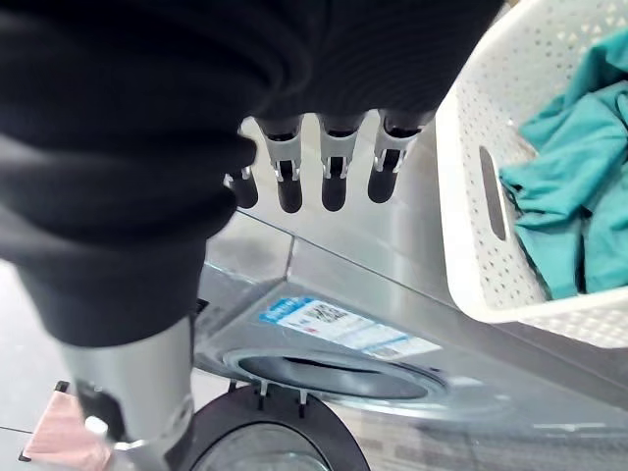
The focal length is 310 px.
What's the range from the camera to the point at <236, 306>? Answer in a sentence.
Answer: The point at <236, 306> appears at a camera distance of 9.0 inches.
Determine whether the point at <413, 328> is located at a distance greater than 20 inches from the camera.
Answer: no
Camera distance of the point at <353, 133>? Answer in a sentence.
Answer: Relative to the camera, the point at <353, 133> sits at a depth of 5.2 inches.
Which has the lower depth value, the point at <292, 88> or the point at <529, 53>? Answer in a sentence.
Answer: Of the point at <292, 88> and the point at <529, 53>, nearest the camera position is the point at <292, 88>.
Tell me how far into the scene the point at <574, 183> sits, measured from the camera. Answer in a sentence.
Answer: The point at <574, 183> appears at a camera distance of 9.8 inches.
the point at <235, 280> further than 10 inches from cam
Answer: no
